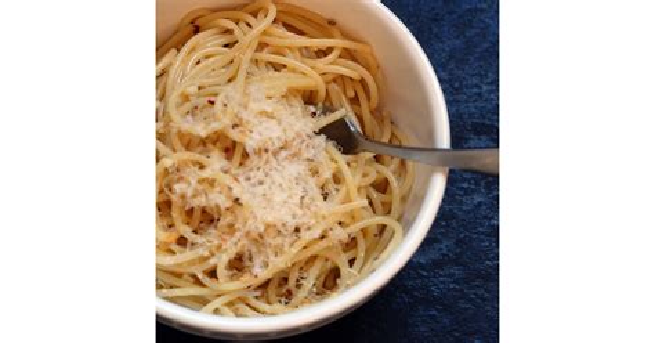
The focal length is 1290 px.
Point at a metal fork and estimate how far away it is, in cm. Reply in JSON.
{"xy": [415, 154], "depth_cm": 52.8}
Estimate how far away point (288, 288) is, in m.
0.53
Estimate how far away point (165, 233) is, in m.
0.53
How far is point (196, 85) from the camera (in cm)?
55.1
